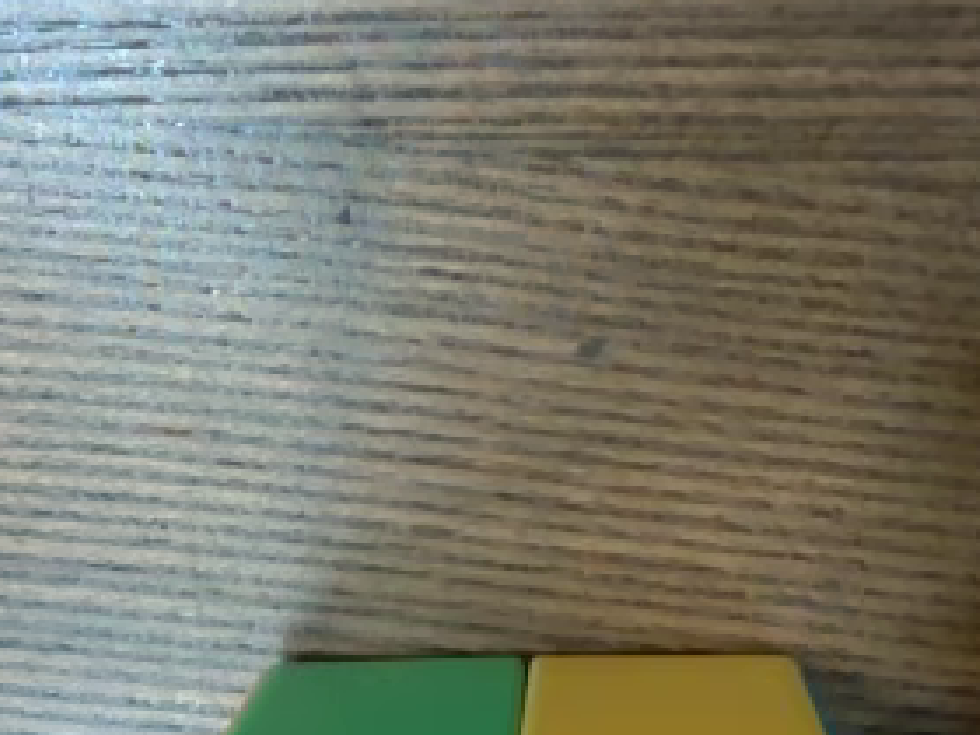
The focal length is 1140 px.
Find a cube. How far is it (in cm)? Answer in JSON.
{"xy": [642, 722], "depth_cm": 9.0}
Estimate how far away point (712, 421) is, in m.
0.102
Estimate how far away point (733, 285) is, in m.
0.098
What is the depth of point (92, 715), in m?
0.115
